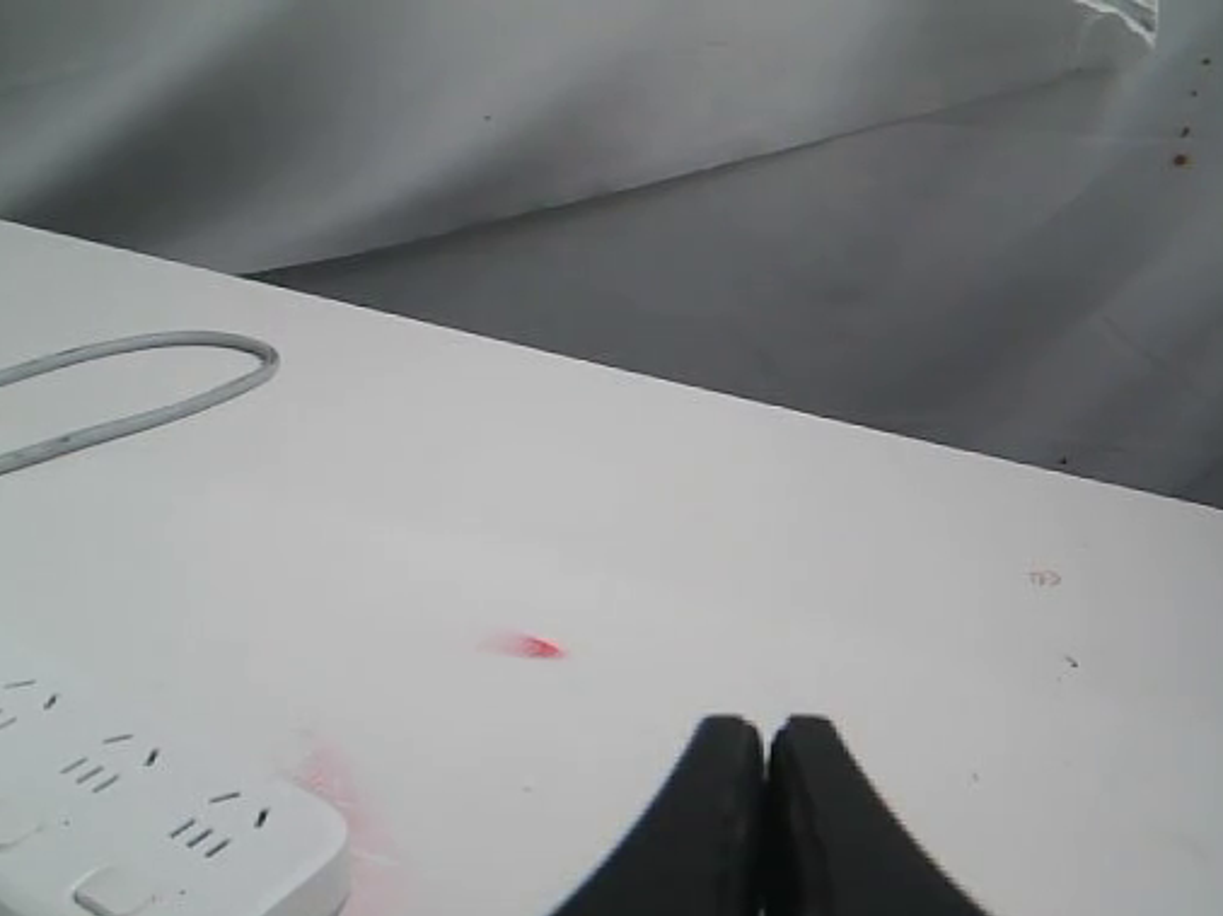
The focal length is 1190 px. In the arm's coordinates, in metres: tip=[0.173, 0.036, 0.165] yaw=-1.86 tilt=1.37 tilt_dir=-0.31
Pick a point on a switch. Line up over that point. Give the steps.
Switch: pixel (114, 893)
Going straight down, the gripper lands: below the picture
Error right in the picture ~ -0.127 m
Error up in the picture ~ 0.106 m
Picture right, in the arm's axes = (cos(yaw), sin(yaw)) = (cos(-1.86), sin(-1.86)) = (-0.285, -0.958)
Picture up, in the arm's axes = (-sin(yaw), cos(yaw)) = (0.958, -0.285)
Move = error right * picture right + error up * picture up = -0.127 * (-0.285, -0.958) + 0.106 * (0.958, -0.285) = (0.138, 0.091) m
Goal = tip + move = (0.173, 0.036) + (0.138, 0.091) = (0.311, 0.127) m
Length of the move = sqrt(0.138**2 + 0.091**2) = 0.165 m
Lined up already (within 0.02 m)? 0.165 >= 0.02, so no
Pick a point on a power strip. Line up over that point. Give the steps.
Power strip: pixel (163, 888)
Going straight down, the gripper lands: below the picture
Error right in the picture ~ -0.117 m
Error up in the picture ~ 0.109 m
Picture right, in the arm's axes = (cos(yaw), sin(yaw)) = (cos(-1.86), sin(-1.86)) = (-0.285, -0.958)
Picture up, in the arm's axes = (-sin(yaw), cos(yaw)) = (0.958, -0.285)
Move = error right * picture right + error up * picture up = -0.117 * (-0.285, -0.958) + 0.109 * (0.958, -0.285) = (0.138, 0.081) m
Goal = tip + move = (0.173, 0.036) + (0.138, 0.081) = (0.311, 0.117) m
Length of the move = sqrt(0.138**2 + 0.081**2) = 0.160 m
Lined up already (within 0.02 m)? 0.160 >= 0.02, so no
